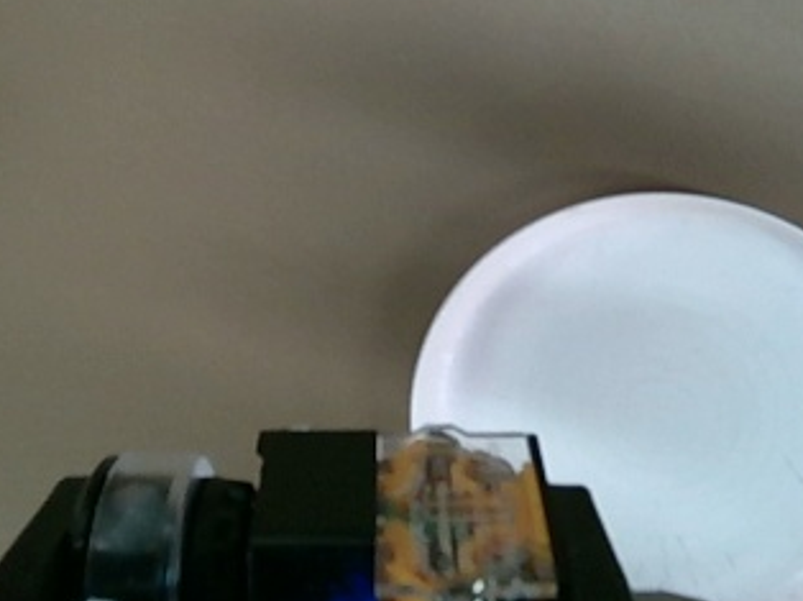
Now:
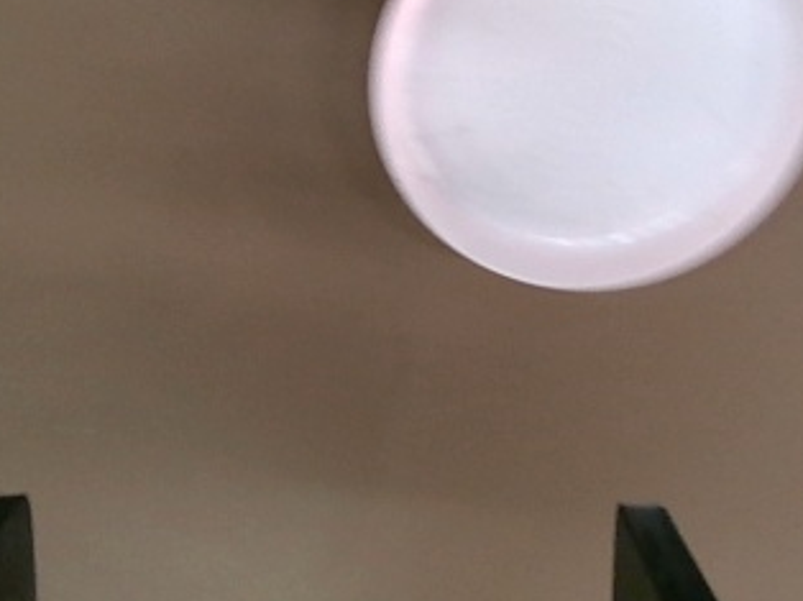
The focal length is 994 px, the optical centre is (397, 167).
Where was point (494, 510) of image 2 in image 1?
out of view
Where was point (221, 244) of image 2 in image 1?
hidden
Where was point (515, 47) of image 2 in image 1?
[577, 370]
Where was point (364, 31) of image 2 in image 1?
[420, 328]
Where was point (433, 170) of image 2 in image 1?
hidden
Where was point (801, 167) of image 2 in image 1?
out of view
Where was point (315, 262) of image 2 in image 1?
hidden
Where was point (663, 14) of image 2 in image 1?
[747, 359]
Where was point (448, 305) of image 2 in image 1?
out of view
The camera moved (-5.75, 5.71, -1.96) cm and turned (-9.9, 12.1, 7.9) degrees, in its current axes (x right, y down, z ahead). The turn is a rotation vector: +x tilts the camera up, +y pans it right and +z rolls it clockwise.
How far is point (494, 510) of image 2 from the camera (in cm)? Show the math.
Same point in image 1: out of view, so can't triangulate
Depth by eye ≈ 51.1 cm
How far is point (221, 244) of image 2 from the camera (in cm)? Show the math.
Same point in image 1: hidden, so can't triangulate
Depth by eye ≈ 45.3 cm
